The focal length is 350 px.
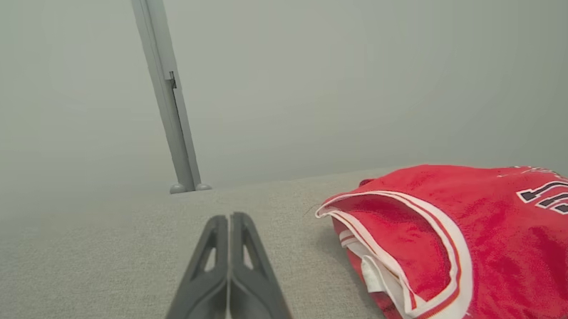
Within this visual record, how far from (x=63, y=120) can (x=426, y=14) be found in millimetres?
776

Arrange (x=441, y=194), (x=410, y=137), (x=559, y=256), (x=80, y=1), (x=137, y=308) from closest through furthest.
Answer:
(x=559, y=256)
(x=137, y=308)
(x=441, y=194)
(x=80, y=1)
(x=410, y=137)

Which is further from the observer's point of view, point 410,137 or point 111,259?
point 410,137

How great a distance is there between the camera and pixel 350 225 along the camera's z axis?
1.020ft

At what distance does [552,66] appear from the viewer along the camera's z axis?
2.532ft

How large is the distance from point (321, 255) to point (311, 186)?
16.4cm

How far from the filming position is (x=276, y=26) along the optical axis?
0.701m

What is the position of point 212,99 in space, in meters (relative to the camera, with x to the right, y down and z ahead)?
(-0.154, -0.127, 0.744)

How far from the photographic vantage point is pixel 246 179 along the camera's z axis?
2.696ft

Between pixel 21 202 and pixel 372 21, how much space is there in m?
0.917

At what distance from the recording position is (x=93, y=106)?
0.738 m

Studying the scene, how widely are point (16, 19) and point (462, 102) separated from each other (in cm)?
92.1

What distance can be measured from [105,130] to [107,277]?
0.533 m

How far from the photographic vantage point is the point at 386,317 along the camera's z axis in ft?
0.872

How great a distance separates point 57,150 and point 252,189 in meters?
0.565

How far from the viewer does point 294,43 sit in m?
0.716

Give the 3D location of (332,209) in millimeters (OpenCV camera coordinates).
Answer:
(44, 48, 343)

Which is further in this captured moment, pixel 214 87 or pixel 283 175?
pixel 283 175

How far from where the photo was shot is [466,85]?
0.776 meters

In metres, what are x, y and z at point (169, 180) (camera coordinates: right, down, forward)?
(-0.279, 0.050, 0.828)

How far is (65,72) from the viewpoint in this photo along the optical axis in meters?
0.704

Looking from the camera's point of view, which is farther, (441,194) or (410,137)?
(410,137)

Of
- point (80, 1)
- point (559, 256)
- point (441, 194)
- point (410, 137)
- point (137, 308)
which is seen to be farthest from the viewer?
point (410, 137)
